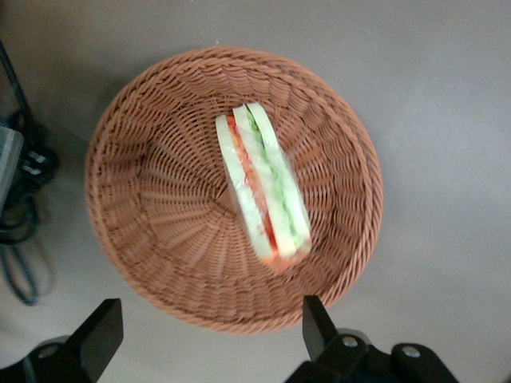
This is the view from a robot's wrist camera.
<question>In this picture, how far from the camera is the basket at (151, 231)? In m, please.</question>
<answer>Estimated at 0.367 meters.</answer>
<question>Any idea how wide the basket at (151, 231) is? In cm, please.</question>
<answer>About 28.8 centimeters across.</answer>
